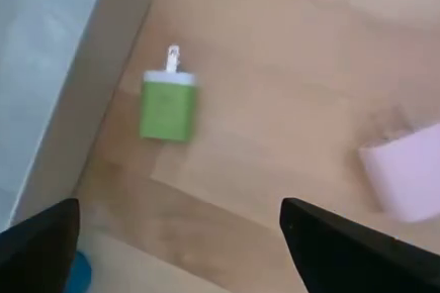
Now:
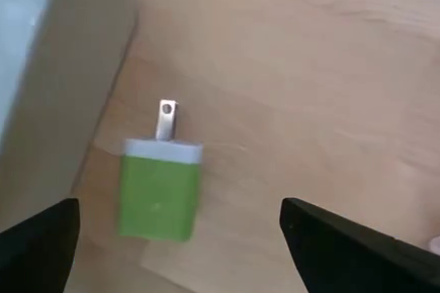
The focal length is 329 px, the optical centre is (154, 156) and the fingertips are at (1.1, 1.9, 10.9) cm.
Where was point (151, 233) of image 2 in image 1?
[162, 133]
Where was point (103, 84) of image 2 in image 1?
[125, 46]
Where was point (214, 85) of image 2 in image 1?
[207, 40]
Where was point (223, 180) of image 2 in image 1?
[213, 108]
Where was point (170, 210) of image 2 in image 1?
[175, 117]
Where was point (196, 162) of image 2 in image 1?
[193, 84]
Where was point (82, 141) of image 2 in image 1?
[111, 83]
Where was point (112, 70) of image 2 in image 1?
[132, 35]
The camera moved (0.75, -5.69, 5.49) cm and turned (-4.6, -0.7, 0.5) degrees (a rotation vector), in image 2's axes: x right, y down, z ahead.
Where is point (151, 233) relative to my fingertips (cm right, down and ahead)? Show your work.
Match in image 1: (162, 133)
Lens distortion: small
Corrected for the turn = (162, 133) rotated by (4.6, 0.7, -0.5) degrees = (166, 106)
Parallax in y = 106 - 233 = -127 px
Pixels from centre = 106 - 156 = -50 px
Depth = (focal length * move down - pixels from centre * move ahead) / parallax = (329 * (-5.69) - (-50) * 5.49) / (-127) = (-1872.01 - (-274.5)) / (-127) = -1597.51 / (-127) = 12.6 cm
Right of the camera = (x - centre x) * depth / focal length = (151 - 154) * 12.6 / 329 = -0.1 cm
Down from the camera = (y - centre y) * depth / focal length = (233 - 156) * 12.6 / 329 = 2.9 cm
Offset = (right, down, depth) - fingertips = (-0.1, 2.9, 12.6) - (1.1, 1.9, 10.9) = (-1.2, 1.0, 1.7) cm
Would closing now pinch that exact spot? maybe
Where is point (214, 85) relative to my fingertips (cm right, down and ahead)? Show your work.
Match in image 1: (207, 40)
Lens distortion: small
Corrected for the turn = (207, 40) rotated by (4.6, 0.7, -0.5) degrees = (212, 9)
Parallax in y = 9 - 85 = -76 px
Pixels from centre = 9 - 156 = -147 px
Depth = (focal length * move down - pixels from centre * move ahead) / parallax = (329 * (-5.69) - (-147) * 5.49) / (-76) = (-1872.01 - (-807.03)) / (-76) = -1064.98 / (-76) = 14.0 cm
Right of the camera = (x - centre x) * depth / focal length = (214 - 154) * 14.0 / 329 = 2.6 cm
Down from the camera = (y - centre y) * depth / focal length = (85 - 156) * 14.0 / 329 = -3.0 cm
Offset = (right, down, depth) - fingertips = (2.6, -3.0, 14.0) - (1.1, 1.9, 10.9) = (1.5, -4.9, 3.1) cm
Would closing now pinch that exact spot? no
